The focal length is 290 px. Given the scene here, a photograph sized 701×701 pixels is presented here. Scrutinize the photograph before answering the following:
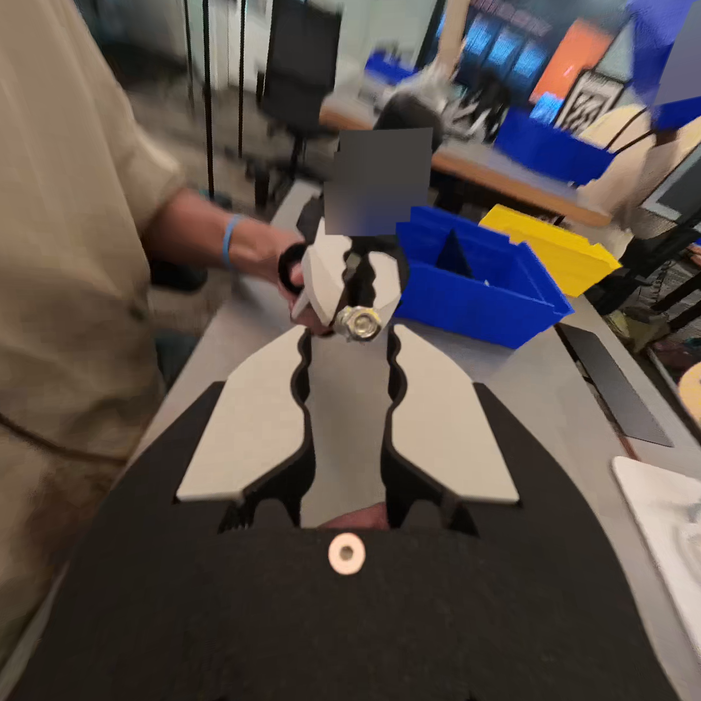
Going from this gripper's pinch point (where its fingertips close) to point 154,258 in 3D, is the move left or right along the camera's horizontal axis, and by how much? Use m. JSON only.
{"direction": "left", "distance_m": 0.267}

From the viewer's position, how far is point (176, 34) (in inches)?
124.42

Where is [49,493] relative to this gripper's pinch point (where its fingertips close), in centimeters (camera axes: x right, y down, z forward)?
(-24.4, 12.6, 9.5)

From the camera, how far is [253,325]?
14.32 inches

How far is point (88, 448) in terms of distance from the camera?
0.941 ft

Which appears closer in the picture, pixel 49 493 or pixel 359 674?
pixel 359 674

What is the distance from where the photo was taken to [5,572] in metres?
0.20

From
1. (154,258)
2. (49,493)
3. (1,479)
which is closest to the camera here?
(1,479)

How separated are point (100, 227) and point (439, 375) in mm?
335

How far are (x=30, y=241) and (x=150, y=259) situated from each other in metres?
0.20

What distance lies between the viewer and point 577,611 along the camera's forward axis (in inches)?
1.81

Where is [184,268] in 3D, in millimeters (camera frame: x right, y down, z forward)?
(-243, -120, 430)

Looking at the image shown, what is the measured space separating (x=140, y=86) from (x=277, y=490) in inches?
174.57

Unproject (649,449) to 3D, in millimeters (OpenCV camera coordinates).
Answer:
(440, 145, 433)

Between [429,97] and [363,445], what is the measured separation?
1.15 m

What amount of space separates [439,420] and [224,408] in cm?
5.9

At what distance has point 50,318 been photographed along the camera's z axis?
0.24 meters

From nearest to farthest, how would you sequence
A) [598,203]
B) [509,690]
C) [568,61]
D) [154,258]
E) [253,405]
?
[509,690] → [253,405] → [154,258] → [598,203] → [568,61]

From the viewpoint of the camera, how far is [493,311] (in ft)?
1.41

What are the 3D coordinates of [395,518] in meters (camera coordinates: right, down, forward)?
(0.040, 0.149, 0.261)

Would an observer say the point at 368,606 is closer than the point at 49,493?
Yes

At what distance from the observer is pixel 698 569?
31.5 cm

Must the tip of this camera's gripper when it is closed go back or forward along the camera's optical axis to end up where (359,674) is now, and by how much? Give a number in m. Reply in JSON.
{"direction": "back", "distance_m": 0.106}

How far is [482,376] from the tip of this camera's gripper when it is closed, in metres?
0.35

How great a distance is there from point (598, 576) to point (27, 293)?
0.34 meters

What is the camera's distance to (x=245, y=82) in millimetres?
3882

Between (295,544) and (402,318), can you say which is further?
(402,318)
